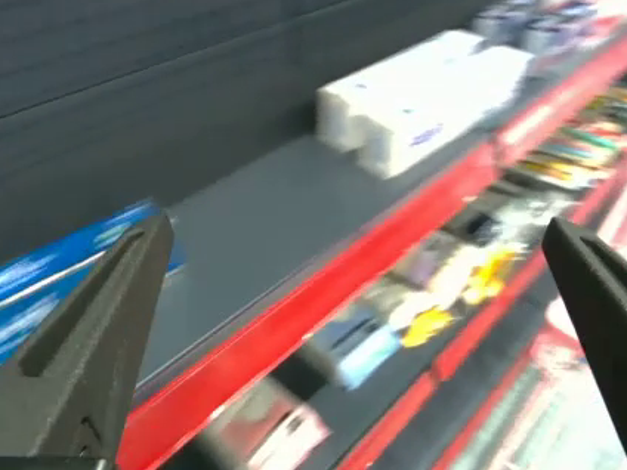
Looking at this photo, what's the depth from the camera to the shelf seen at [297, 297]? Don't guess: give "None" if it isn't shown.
The camera is 34.2 cm from the shelf seen at [297, 297].
